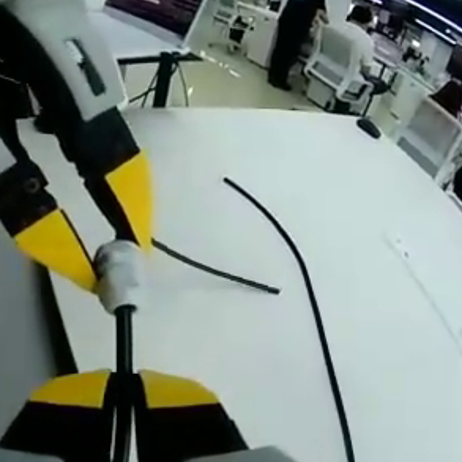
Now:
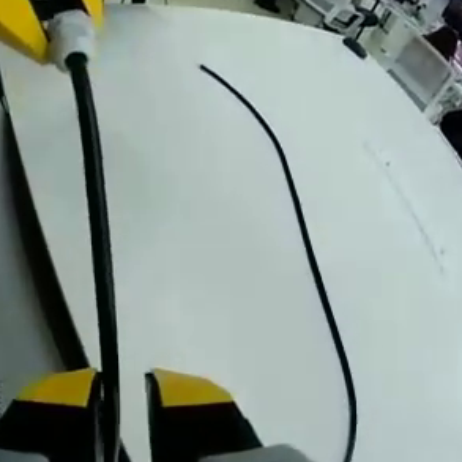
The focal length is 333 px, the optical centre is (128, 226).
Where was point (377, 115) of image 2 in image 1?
[394, 201]
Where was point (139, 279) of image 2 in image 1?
hidden
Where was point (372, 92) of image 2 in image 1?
[388, 174]
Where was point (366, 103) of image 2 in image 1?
[382, 189]
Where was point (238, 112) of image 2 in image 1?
[261, 226]
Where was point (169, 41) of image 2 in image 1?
[192, 151]
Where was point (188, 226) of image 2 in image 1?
[214, 352]
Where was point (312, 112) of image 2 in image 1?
[332, 213]
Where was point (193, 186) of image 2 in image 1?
[219, 312]
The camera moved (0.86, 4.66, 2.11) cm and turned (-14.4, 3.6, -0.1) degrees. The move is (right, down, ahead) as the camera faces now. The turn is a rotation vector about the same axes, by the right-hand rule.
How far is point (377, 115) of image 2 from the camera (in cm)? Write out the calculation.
In image 1: (394, 201)
Lens distortion: too large to triangulate
Depth ≈ 57.2 cm
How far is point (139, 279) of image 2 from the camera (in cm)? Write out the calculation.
In image 1: hidden, so can't triangulate
Depth ≈ 28.3 cm
